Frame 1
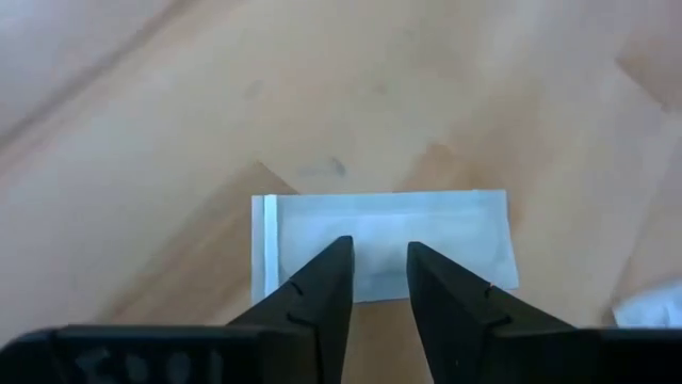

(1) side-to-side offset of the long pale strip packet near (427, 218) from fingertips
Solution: right by 1.8 cm
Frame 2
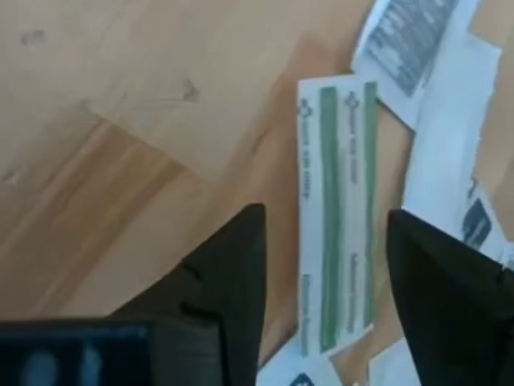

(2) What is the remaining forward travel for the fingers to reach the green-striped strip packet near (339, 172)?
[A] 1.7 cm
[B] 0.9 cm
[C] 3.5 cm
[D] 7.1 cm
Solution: [C] 3.5 cm
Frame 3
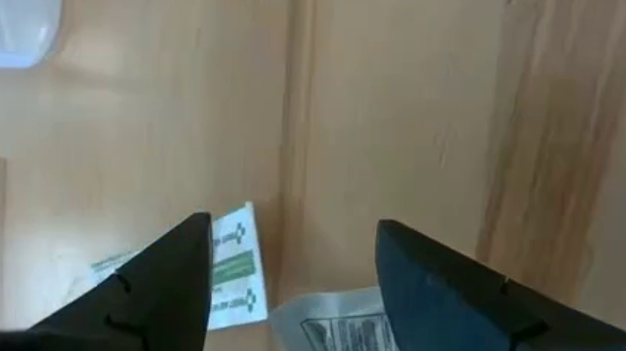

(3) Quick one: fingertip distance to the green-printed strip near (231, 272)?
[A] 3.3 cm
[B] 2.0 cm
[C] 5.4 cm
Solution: [C] 5.4 cm
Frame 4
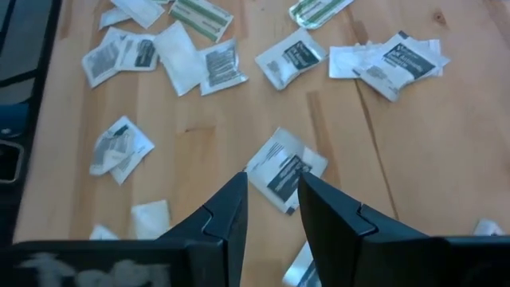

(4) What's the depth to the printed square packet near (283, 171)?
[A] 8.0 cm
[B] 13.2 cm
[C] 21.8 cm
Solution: [C] 21.8 cm
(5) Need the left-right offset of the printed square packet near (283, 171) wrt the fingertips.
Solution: right by 1.4 cm
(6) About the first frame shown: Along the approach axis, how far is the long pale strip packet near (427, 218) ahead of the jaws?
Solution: 1.2 cm
